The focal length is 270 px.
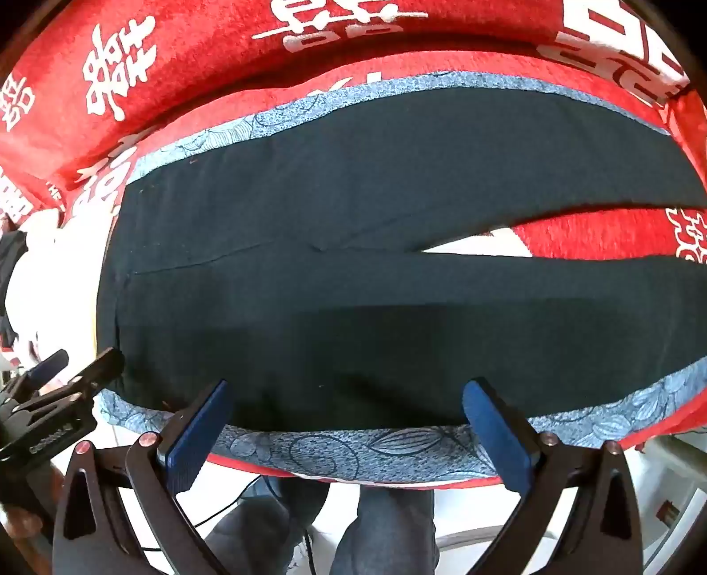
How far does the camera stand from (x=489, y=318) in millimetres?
159

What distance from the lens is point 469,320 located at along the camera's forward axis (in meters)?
0.161

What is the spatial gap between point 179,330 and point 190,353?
22 millimetres

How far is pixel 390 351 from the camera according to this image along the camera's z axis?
0.554ft

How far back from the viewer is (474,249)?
0.566ft

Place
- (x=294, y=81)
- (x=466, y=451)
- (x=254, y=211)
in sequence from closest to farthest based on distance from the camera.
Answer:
(x=466, y=451), (x=254, y=211), (x=294, y=81)

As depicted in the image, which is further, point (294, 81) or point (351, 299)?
point (294, 81)

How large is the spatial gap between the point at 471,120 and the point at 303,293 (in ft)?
0.658

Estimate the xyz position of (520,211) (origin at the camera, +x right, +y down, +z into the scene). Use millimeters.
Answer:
(120, -56, 165)

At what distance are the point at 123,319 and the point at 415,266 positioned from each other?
289 mm

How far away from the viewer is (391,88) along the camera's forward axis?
21.4 cm

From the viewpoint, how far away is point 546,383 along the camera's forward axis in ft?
0.469

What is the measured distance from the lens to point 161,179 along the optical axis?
24.5 cm

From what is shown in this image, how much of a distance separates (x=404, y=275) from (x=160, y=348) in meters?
0.221

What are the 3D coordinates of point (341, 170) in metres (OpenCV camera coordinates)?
(-0.010, -0.093, 0.204)

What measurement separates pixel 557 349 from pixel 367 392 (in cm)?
13.5

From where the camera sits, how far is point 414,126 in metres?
0.198

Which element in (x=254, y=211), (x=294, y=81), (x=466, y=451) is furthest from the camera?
(x=294, y=81)

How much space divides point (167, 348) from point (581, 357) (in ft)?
1.094

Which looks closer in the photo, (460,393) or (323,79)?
(460,393)

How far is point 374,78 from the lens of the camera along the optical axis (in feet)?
0.812

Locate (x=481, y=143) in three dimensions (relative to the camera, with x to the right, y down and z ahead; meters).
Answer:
(0.103, -0.117, 0.181)

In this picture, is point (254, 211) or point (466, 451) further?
point (254, 211)
